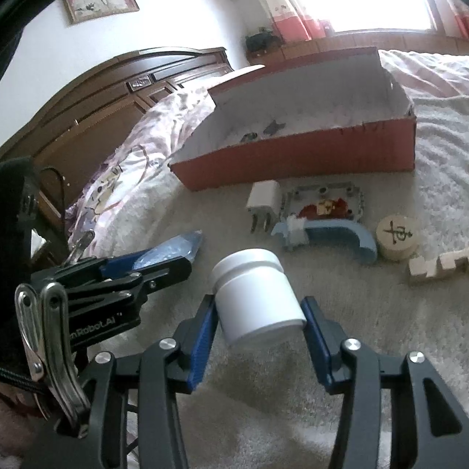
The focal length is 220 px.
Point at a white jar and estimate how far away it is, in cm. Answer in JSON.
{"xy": [257, 293], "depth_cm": 9.7}
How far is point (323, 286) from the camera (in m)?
0.140
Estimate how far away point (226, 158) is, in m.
0.218
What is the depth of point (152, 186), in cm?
33.5
